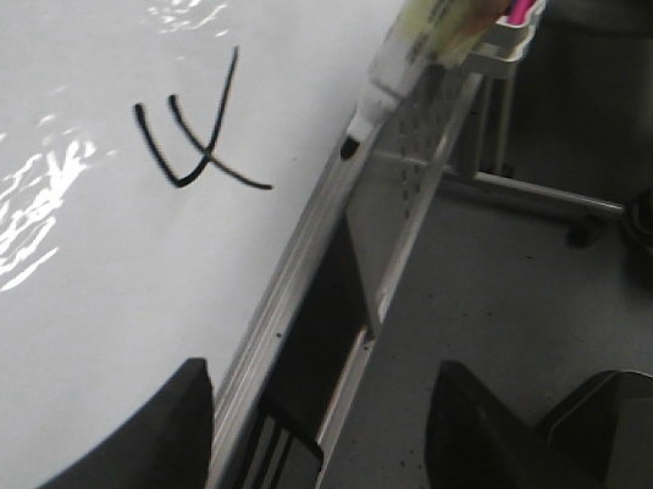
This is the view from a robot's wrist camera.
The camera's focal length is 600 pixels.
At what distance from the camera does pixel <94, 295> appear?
about 23.6 centimetres

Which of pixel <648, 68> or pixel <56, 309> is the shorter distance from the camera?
pixel <56, 309>

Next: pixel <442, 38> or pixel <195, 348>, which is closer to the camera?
pixel <442, 38>

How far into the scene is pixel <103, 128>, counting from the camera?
about 24.3 centimetres

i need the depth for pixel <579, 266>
about 116.1 centimetres

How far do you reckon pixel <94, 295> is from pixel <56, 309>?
about 1.4 centimetres

